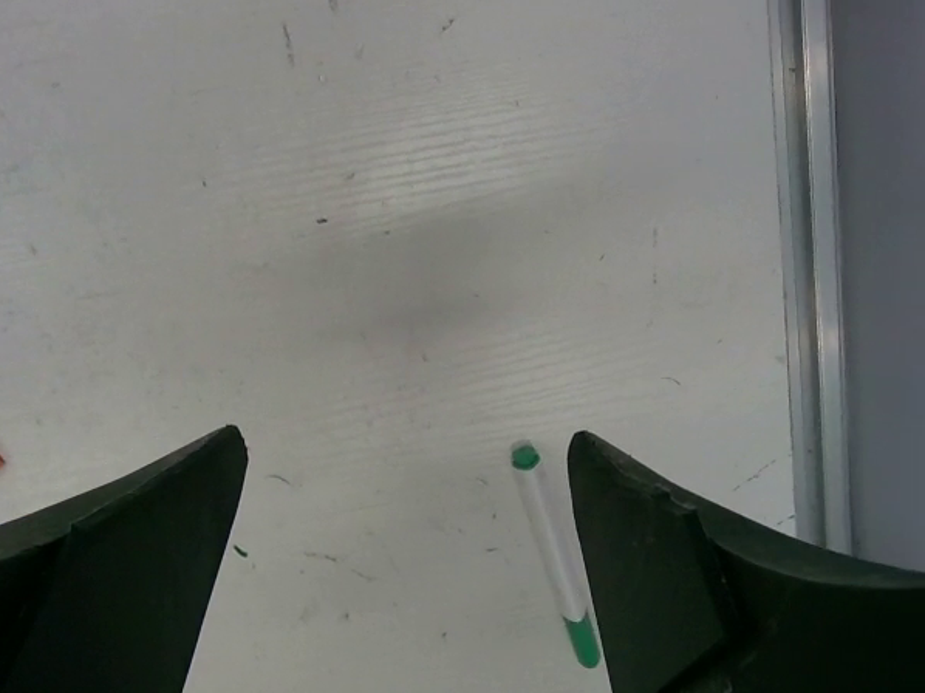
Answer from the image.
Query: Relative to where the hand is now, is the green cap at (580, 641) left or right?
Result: Right, that's it.
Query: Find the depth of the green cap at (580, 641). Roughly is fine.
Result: The green cap at (580, 641) sits about 0.31 metres away.
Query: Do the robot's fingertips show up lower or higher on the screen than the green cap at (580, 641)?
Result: In the picture, the robot's fingertips appear higher than the green cap at (580, 641).
